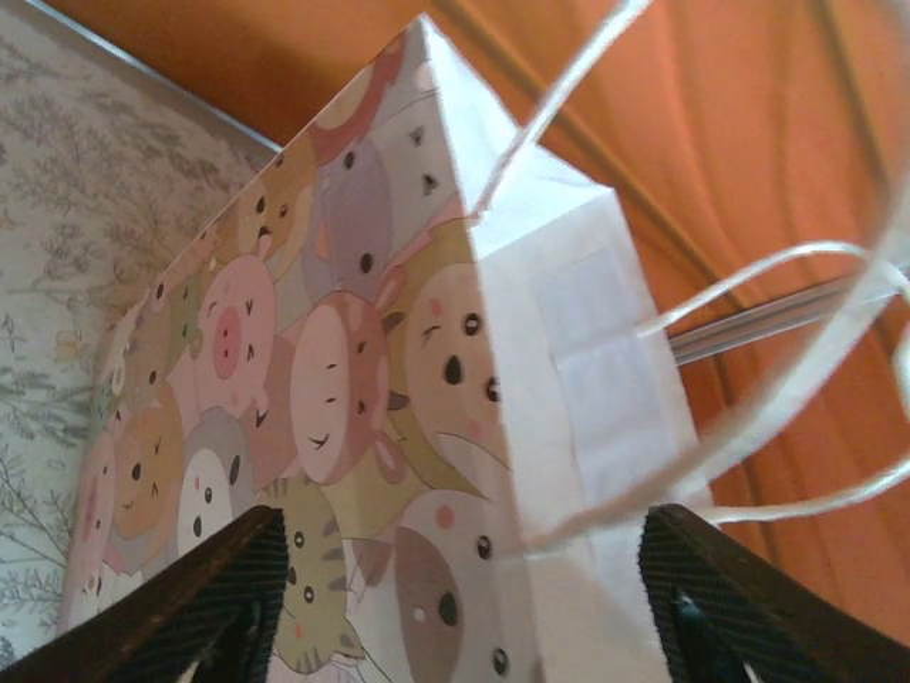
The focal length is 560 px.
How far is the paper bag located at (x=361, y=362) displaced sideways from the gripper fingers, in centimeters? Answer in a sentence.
Taken left-right from the claw, the paper bag located at (x=361, y=362) is located 2.8 centimeters to the left.
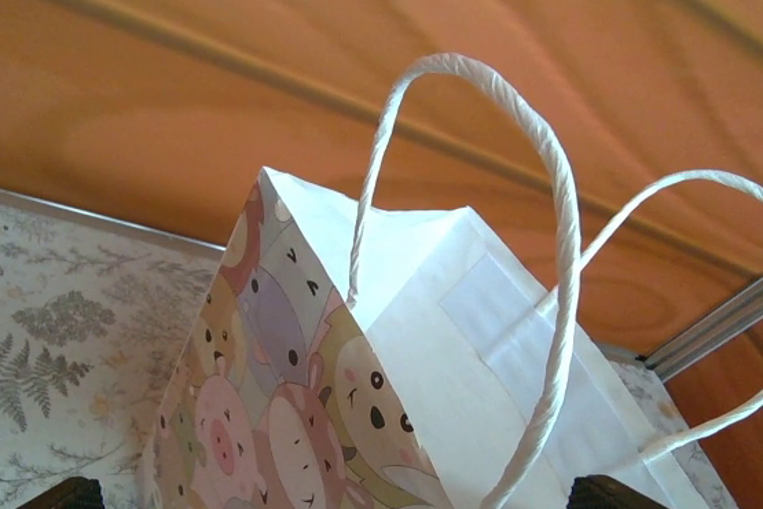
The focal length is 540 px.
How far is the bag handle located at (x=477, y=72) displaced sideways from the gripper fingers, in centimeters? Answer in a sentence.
Taken left-right from the claw, the bag handle located at (x=477, y=72) is located 2.8 centimeters to the right.
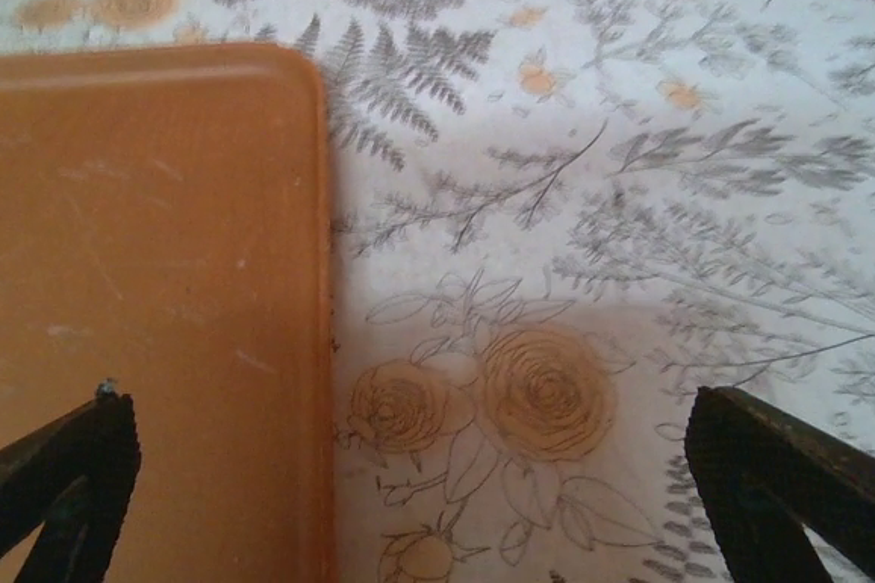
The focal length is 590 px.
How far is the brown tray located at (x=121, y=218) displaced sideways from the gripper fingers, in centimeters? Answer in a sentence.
Taken left-right from the claw, the brown tray located at (x=121, y=218) is located 9.6 centimeters to the left.
